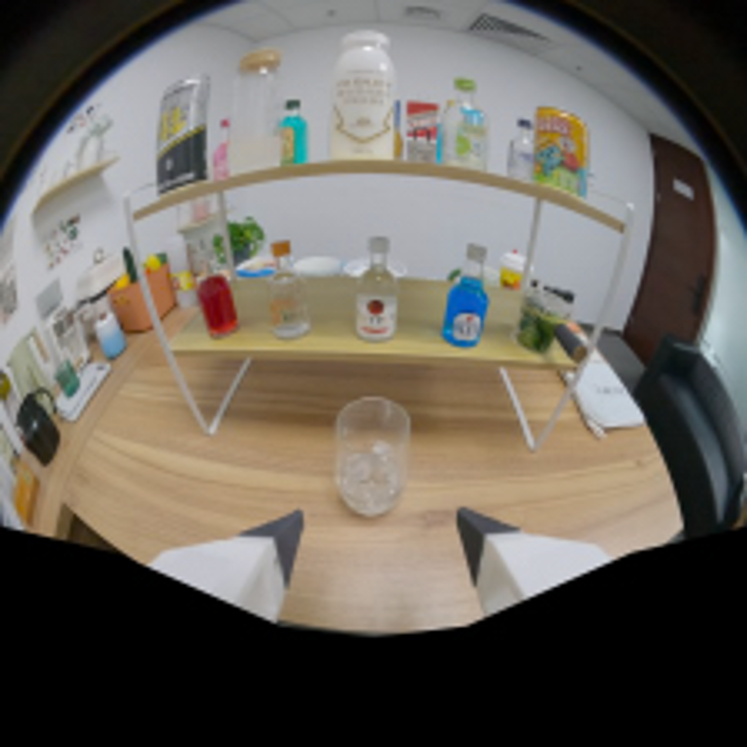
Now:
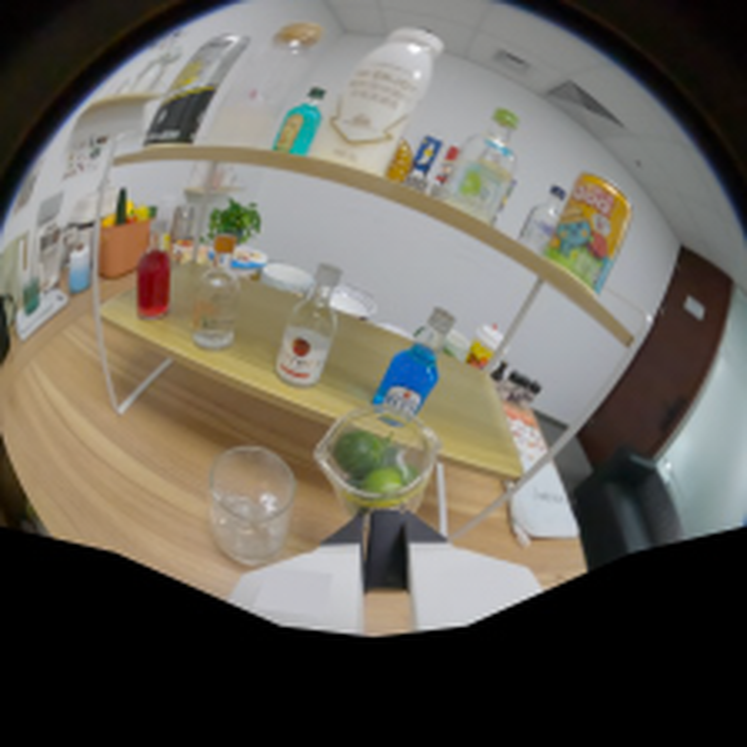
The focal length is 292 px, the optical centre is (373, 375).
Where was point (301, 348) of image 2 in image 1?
[377, 307]
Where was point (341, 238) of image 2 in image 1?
[341, 218]
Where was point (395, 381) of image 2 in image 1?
[456, 311]
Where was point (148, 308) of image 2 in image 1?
[220, 327]
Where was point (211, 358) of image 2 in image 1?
[299, 344]
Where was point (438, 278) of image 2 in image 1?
[445, 224]
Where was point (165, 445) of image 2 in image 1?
[266, 443]
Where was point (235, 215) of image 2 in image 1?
[237, 233]
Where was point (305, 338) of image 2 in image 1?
[377, 298]
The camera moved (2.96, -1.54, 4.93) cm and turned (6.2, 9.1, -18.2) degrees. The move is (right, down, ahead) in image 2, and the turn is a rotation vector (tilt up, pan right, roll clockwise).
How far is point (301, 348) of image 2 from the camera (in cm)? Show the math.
Same point in image 1: (377, 307)
Lens distortion: small
Without the rotation = (377, 307) rotated by (-6.2, -9.1, 18.2) degrees = (347, 336)
Parallax in x = 347 - 301 = 46 px
Pixels from centre = 347 - 373 = -26 px
Depth = (focal length · move right - pixels from centre · move ahead) / parallax = (292 · 2.96 - (-26) · 4.93) / 46 = (864.32 - (-128.18)) / 46 = 992.5 / 46 = 21.6 cm
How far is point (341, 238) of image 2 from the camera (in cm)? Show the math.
Same point in image 1: (341, 218)
Lens distortion: too large to triangulate
Depth by eye ≈ 183.0 cm
